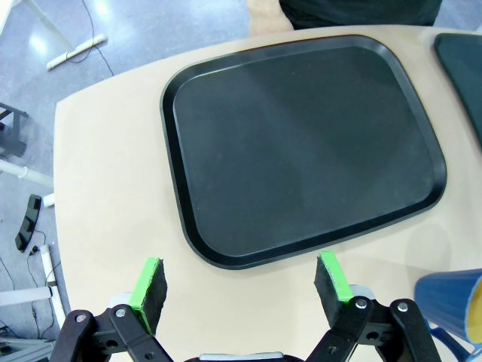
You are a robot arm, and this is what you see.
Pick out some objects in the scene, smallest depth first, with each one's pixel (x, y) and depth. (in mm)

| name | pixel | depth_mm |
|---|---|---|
| black tray | [285, 150] | 316 |
| black plastic part | [23, 237] | 1177 |
| black plastic part | [10, 143] | 1268 |

